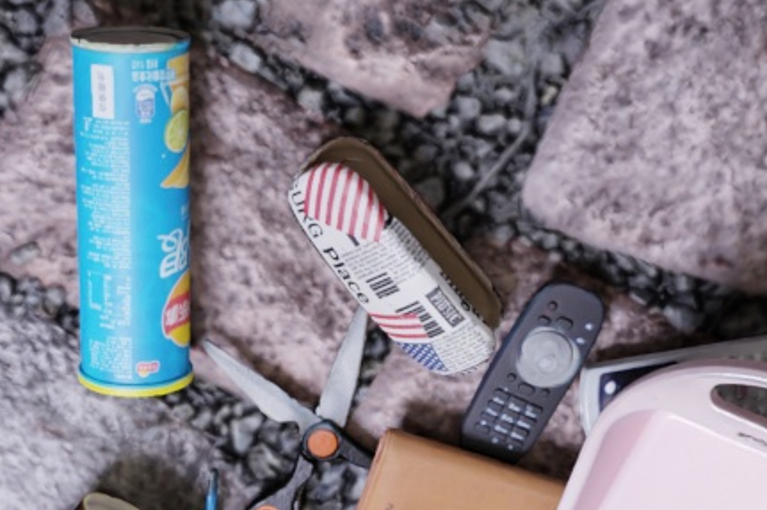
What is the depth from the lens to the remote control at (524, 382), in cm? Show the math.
Edges: (585, 288), (480, 453)
Physical span parallel to the image plane ~ 12.4 cm
Span in the image = sqrt((585 - 480)**2 + (453 - 288)**2) = 196 px
Focal length ~ 1630 px
Depth = focal length * physical span / span in the image = 1630 * 12.4 / 196 = 103.1 cm
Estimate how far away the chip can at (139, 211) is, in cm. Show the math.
Edges: (130, 26), (135, 398)
Physical span parallel to the image plane ~ 22.2 cm
Span in the image = sqrt((135 - 130)**2 + (398 - 26)**2) = 372 px
Depth = focal length * physical span / span in the image = 1630 * 22.2 / 372 = 97.3 cm
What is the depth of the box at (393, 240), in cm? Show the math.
Edges: (312, 154), (487, 362)
Physical span parallel to the image plane ~ 16.4 cm
Span in the image = sqrt((487 - 312)**2 + (362 - 154)**2) = 272 px
Depth = focal length * physical span / span in the image = 1630 * 16.4 / 272 = 98.3 cm
